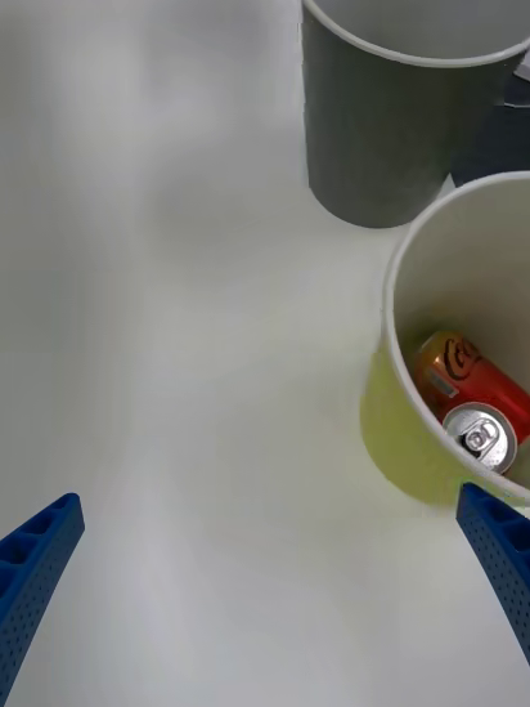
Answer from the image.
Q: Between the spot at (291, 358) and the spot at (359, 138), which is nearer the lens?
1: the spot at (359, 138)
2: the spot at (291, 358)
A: 1: the spot at (359, 138)
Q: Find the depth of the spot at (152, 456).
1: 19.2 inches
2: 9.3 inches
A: 1: 19.2 inches
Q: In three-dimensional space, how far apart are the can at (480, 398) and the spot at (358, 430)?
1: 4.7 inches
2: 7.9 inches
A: 1: 4.7 inches
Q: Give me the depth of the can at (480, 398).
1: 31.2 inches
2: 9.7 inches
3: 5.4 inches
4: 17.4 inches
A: 4: 17.4 inches
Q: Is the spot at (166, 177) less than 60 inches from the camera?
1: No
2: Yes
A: 2: Yes
